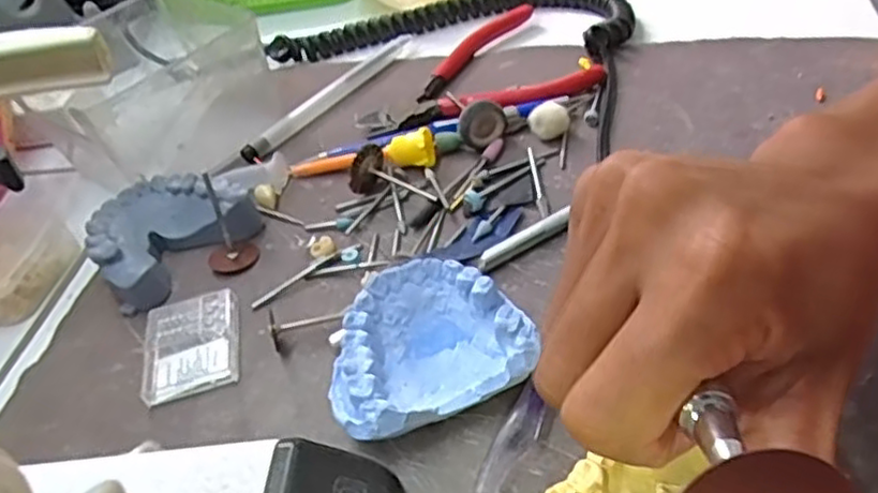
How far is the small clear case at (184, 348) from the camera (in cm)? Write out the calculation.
Edge pixels: (230, 289), (148, 408)
Actual size ≈ 5.7 cm
Size in the image = √((230 − 148)² + (408 − 289)²) = 145 px
Focal length ≈ 730 px
Depth = focal length × actual size ÷ size in the image = 730 × 5.7 ÷ 145 = 28.7 cm
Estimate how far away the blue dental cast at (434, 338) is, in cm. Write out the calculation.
Edge pixels: (336, 355), (539, 354)
Actual size ≈ 7.1 cm
Size in the image = √((539 − 336)² + (355 − 354)²) = 203 px
Depth = focal length × actual size ÷ size in the image = 730 × 7.1 ÷ 203 = 25.5 cm
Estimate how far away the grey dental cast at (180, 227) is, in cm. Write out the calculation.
Edge pixels: (101, 277), (245, 185)
Actual size ≈ 7.6 cm
Size in the image = √((245 − 101)² + (277 − 185)²) = 171 px
Depth = focal length × actual size ÷ size in the image = 730 × 7.6 ÷ 171 = 32.4 cm
